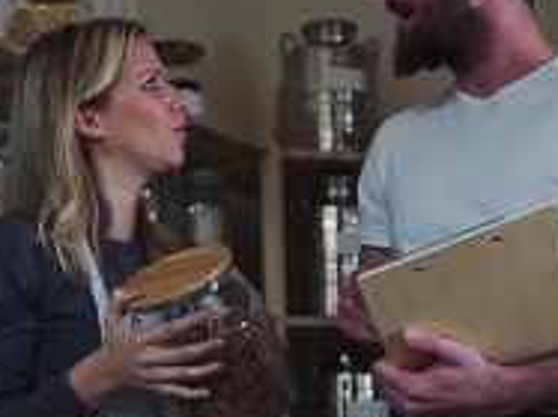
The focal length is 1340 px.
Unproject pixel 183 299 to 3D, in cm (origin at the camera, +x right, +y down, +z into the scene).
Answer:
(-9, 9, 131)

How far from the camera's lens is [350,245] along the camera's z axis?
2.93 m

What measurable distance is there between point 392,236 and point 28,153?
0.48m

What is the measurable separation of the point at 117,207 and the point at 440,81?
1.91m

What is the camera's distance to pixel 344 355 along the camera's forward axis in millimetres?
2996

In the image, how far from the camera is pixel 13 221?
1.50 meters

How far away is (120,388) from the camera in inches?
54.2

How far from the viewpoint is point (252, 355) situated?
138 cm

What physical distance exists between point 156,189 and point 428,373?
1.25m

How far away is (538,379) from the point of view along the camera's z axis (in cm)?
139

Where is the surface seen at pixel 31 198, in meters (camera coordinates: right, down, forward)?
(-0.30, -0.01, 1.59)

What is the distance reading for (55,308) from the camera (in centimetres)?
145

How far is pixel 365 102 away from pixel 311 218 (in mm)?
294

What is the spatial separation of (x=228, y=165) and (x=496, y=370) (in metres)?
1.59

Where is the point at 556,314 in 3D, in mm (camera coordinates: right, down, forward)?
(277, 107, 1353)

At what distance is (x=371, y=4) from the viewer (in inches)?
139

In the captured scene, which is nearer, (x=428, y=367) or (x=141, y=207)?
(x=428, y=367)

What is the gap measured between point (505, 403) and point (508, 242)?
20cm

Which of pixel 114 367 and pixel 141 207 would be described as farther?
pixel 141 207

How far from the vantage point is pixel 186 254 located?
4.57 ft
